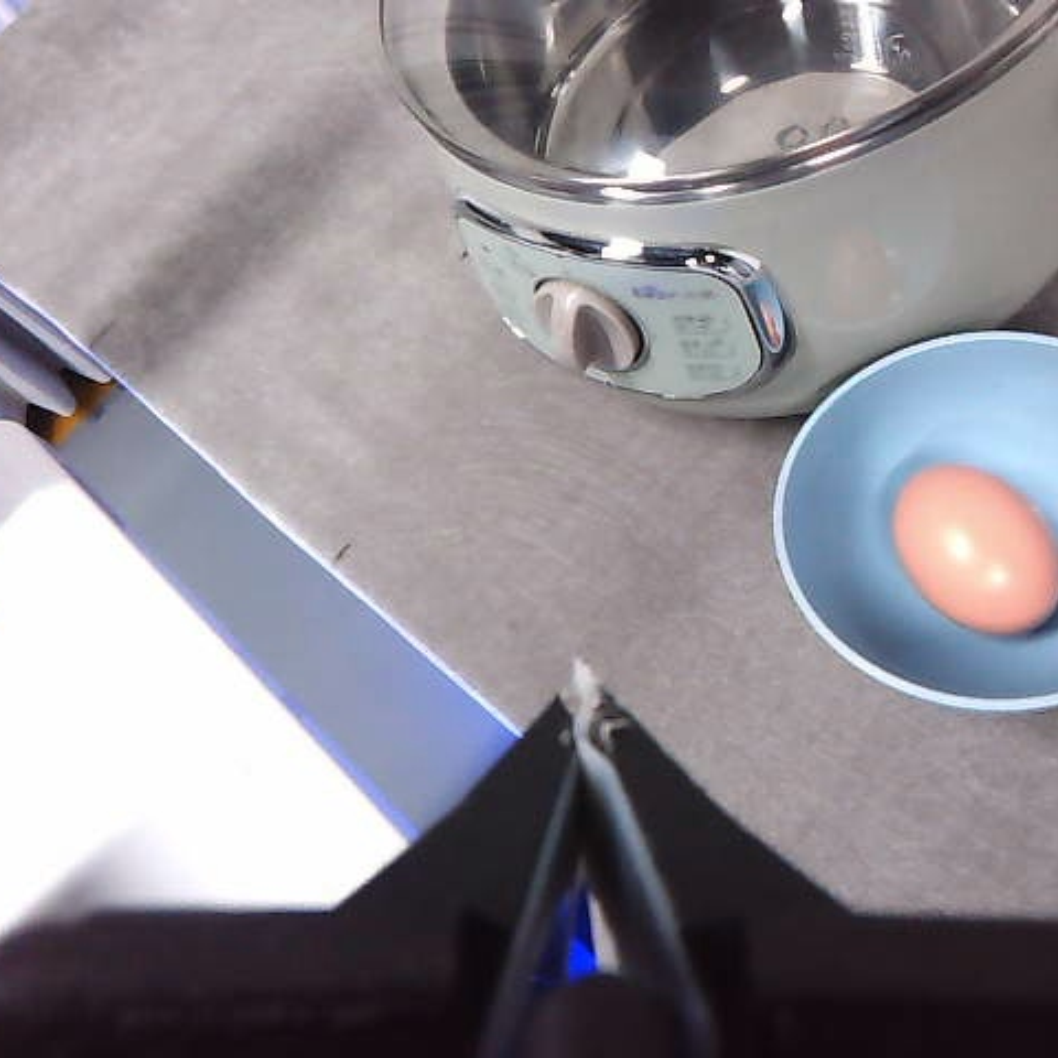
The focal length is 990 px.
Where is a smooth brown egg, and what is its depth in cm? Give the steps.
Pixel: (981, 547)
Edges: (903, 485), (1049, 612)
Size in the image = sqrt((1049 - 903)^2 + (612 - 485)^2) = 194 px
Physical size ≈ 5.8 cm
Distance from the camera = focal length * physical size / size in the image = 990 * 5.8 / 194 = 29.6 cm
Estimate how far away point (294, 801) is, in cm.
38.6
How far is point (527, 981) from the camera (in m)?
0.086
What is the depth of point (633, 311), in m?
0.314
